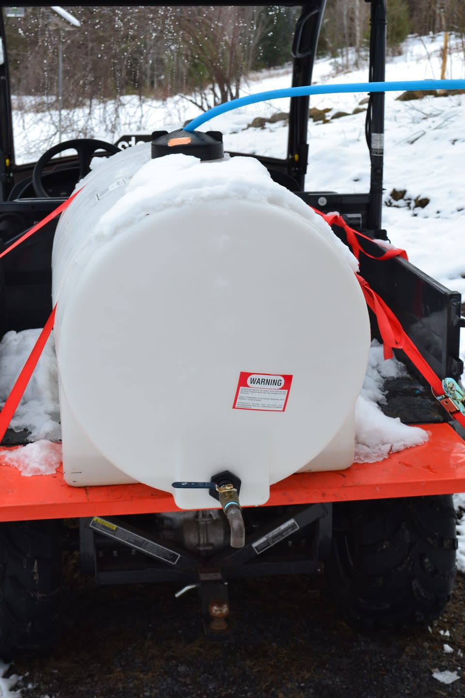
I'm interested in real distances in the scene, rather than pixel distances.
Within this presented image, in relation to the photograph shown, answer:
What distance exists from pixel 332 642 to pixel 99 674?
76cm

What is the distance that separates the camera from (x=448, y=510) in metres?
2.16

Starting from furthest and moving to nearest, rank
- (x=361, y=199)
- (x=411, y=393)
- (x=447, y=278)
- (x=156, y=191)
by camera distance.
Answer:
1. (x=447, y=278)
2. (x=361, y=199)
3. (x=411, y=393)
4. (x=156, y=191)

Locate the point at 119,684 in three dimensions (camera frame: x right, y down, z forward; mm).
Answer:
(-349, 1035, 2219)

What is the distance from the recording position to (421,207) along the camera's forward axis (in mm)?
7504

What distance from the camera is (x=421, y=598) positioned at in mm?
2234

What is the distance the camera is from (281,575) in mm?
2361

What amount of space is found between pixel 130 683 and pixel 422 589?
0.95 meters

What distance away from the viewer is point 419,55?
11.4m

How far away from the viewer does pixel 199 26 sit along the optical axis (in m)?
3.35

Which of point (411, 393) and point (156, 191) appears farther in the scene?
point (411, 393)

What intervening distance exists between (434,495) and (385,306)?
67 centimetres

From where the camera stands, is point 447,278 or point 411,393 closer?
point 411,393

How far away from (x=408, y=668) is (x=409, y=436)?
0.77m

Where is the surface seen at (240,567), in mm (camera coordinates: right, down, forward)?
(26, 672, 2209)

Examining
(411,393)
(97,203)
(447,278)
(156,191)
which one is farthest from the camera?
(447,278)

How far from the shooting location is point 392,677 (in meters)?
2.23

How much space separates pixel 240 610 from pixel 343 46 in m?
5.57

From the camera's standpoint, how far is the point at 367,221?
3.19 metres

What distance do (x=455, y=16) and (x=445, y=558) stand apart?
400 inches

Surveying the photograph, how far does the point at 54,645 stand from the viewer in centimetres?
229

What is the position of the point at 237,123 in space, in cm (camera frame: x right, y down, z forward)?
(2, -119, 380)
